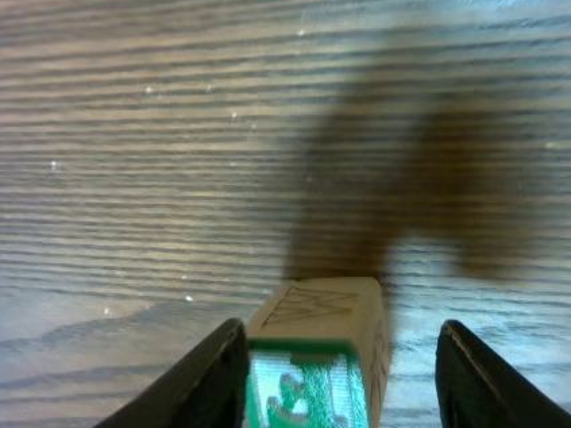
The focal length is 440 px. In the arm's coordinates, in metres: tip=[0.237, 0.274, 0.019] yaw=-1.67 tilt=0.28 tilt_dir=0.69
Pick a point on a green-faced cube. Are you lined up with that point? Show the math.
Green-faced cube: at (319, 335)
Where the gripper would land: (339, 343)
Error right in the picture ≈ -0.004 m
Error up in the picture ≈ 0.002 m
Picture right, in the arm's axes = (cos(yaw), sin(yaw)) = (cos(-1.67), sin(-1.67)) = (-0.099, -0.995)
Picture up, in the arm's axes = (-sin(yaw), cos(yaw)) = (0.995, -0.099)
Move = error right × picture right + error up × picture up = -0.004 × (-0.099, -0.995) + 0.002 × (0.995, -0.099) = (0.002, 0.004) m
Target = tip + move = (0.237, 0.274) + (0.002, 0.004) = (0.239, 0.278) m
Distance to move = √(0.002² + 0.004²) = 0.004 m
Lined up (within 0.02 m)? 0.004 < 0.02, so yes
